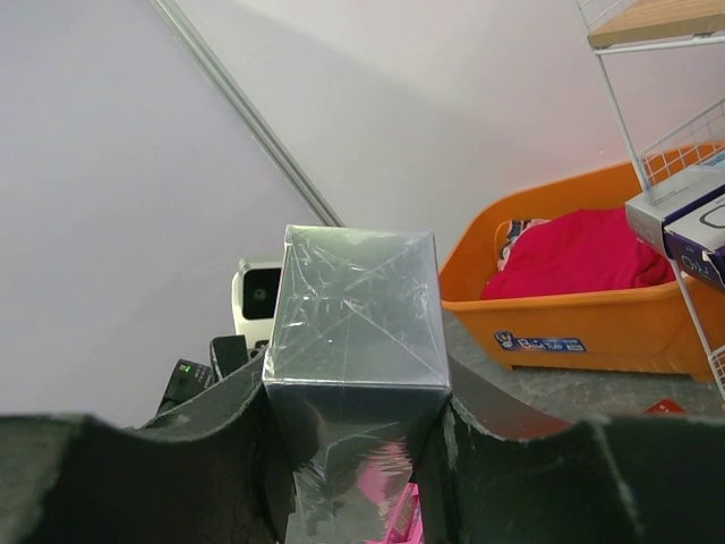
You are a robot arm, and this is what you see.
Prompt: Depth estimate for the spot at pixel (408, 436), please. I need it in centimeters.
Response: About 9.9 cm.

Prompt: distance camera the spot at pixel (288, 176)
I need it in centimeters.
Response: About 101.9 cm.

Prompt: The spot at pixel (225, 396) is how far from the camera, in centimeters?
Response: About 8.7 cm.

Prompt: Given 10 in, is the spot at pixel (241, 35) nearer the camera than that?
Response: No.

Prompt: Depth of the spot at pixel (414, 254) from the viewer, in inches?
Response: About 4.2 in.

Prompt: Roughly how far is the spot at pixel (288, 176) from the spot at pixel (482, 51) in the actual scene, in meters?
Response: About 0.525 m.

